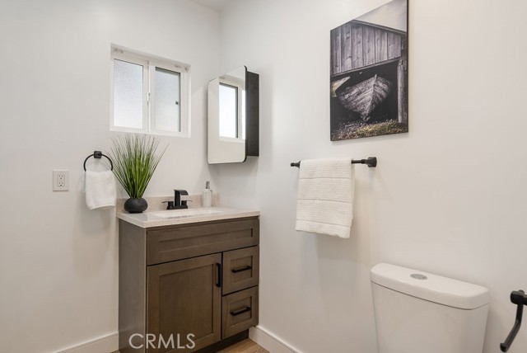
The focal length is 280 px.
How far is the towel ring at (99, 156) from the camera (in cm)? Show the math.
Opposite edges: (83, 163), (112, 163)
True size ≈ 18.9 cm
Size in pixels = 112 − 83 = 29 px
Distance from the camera = focal length × true size / size in pixels = 280 × 18.9 / 29 = 182.5 cm
